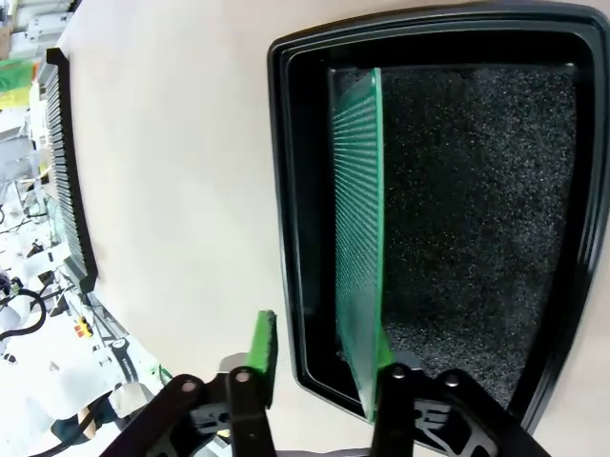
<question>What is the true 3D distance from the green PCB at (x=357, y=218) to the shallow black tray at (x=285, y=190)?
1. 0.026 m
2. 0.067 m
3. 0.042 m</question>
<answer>3.</answer>
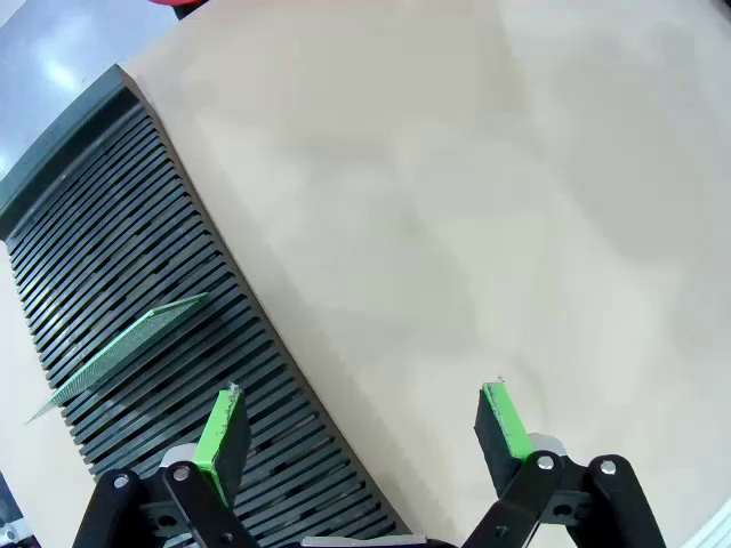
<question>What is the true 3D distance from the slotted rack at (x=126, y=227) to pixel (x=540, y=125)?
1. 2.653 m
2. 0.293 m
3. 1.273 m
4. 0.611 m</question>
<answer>2.</answer>
